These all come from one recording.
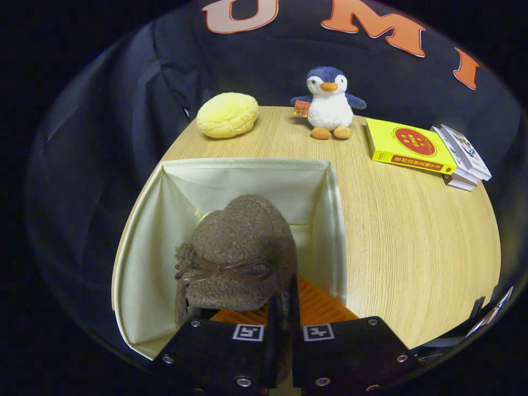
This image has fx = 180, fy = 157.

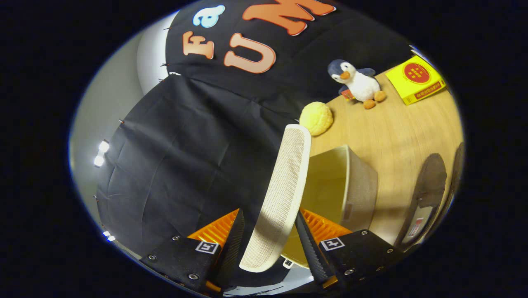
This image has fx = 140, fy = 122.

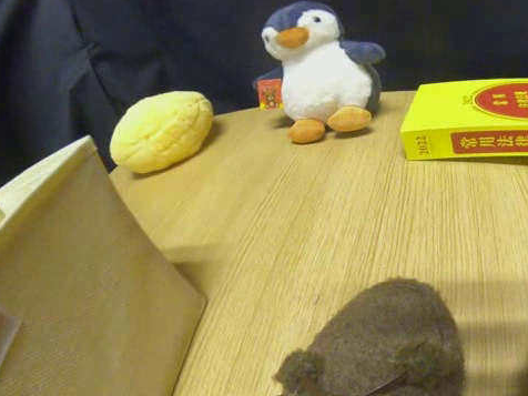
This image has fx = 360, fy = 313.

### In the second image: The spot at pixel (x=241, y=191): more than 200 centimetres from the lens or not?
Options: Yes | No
No

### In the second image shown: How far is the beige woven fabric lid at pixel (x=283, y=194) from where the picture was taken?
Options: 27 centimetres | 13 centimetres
13 centimetres

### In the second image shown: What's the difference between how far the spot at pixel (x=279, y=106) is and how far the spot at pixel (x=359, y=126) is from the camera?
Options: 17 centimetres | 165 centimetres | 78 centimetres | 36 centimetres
78 centimetres

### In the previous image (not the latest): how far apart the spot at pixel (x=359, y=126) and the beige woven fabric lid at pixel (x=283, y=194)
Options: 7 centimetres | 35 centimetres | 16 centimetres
35 centimetres

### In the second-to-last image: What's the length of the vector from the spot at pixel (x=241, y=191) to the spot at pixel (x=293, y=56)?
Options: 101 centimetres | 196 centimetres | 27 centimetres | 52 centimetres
101 centimetres

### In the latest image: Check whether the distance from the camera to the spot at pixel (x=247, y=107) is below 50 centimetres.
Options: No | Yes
No

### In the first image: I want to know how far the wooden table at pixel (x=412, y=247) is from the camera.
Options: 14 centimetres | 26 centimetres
26 centimetres

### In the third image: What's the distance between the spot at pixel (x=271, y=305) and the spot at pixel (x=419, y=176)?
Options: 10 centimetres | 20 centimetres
20 centimetres

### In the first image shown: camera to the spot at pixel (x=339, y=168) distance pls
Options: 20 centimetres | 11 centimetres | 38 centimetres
38 centimetres

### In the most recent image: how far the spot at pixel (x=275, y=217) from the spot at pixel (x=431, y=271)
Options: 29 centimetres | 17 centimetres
17 centimetres

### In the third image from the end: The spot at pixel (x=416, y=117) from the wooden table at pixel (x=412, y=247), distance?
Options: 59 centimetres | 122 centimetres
59 centimetres

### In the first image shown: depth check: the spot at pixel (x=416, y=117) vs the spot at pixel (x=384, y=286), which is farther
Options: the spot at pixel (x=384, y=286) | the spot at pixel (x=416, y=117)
the spot at pixel (x=416, y=117)

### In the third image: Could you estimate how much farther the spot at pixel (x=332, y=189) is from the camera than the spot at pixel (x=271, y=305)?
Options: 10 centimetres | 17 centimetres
10 centimetres

